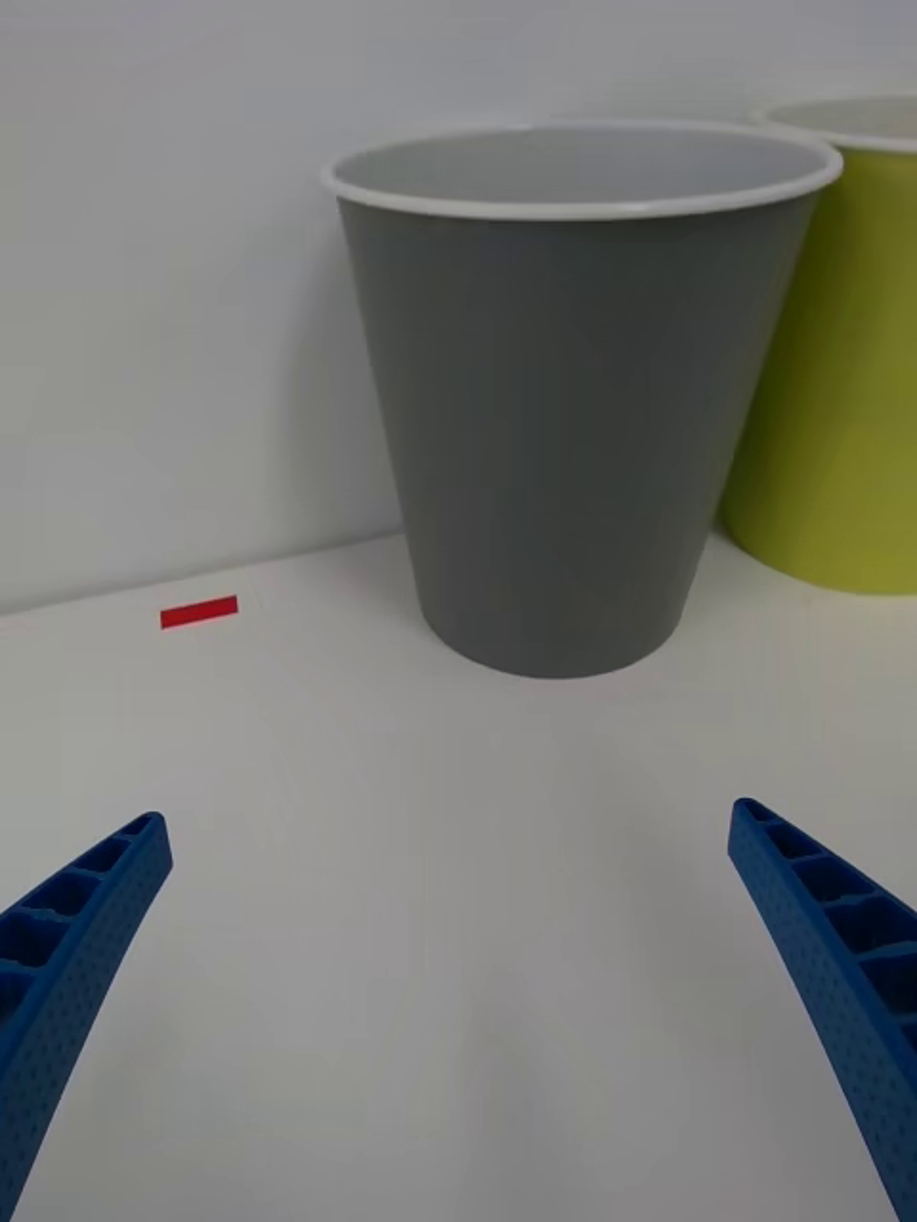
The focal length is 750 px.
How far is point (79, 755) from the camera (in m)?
0.373
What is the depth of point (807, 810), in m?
0.329
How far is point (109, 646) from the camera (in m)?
0.439
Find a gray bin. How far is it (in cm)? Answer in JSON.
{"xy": [562, 403], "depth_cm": 29.1}
